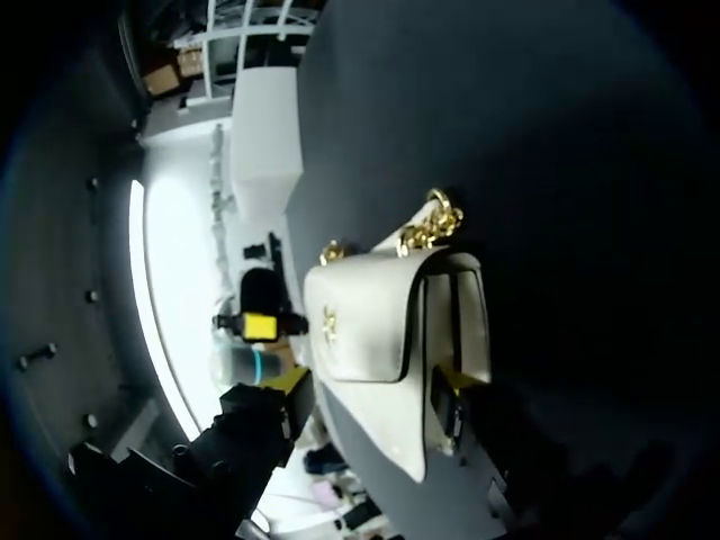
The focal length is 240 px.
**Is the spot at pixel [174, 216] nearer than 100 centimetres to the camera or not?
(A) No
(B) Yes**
A

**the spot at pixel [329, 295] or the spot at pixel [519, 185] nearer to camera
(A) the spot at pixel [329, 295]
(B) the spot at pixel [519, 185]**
B

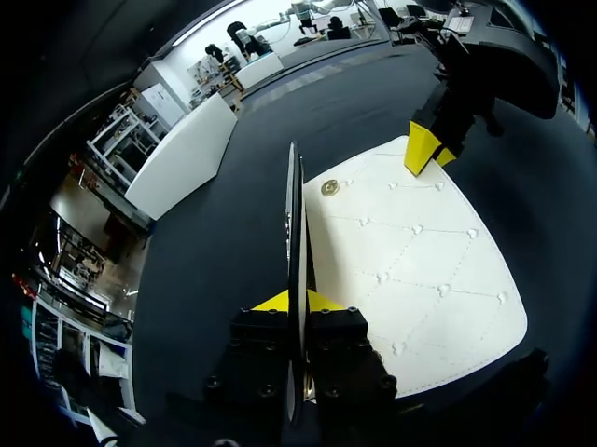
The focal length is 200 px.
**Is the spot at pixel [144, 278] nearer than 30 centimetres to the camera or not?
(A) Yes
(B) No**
B

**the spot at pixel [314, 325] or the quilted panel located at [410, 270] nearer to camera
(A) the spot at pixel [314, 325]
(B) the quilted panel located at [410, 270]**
A

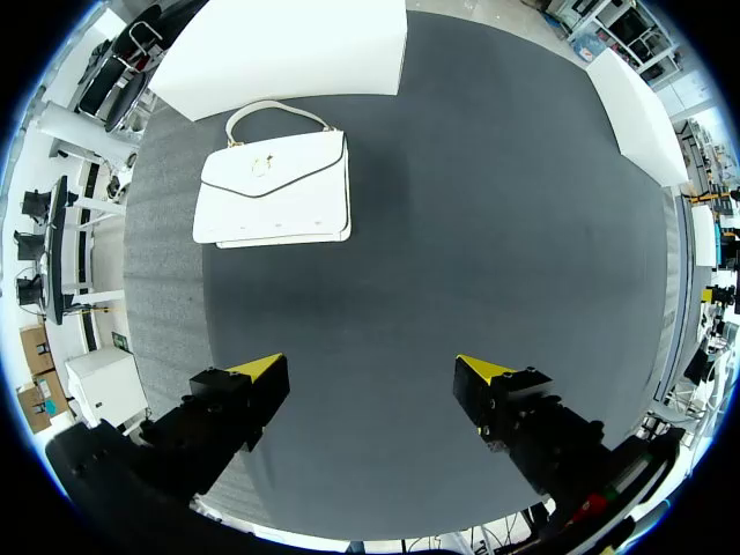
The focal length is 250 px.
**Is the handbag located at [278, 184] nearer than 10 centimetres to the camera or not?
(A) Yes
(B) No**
B

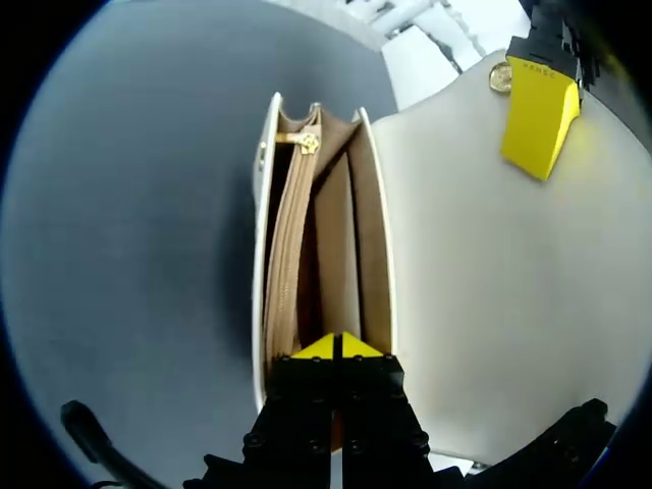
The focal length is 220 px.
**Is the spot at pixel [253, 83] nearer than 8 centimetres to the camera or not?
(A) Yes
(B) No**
B

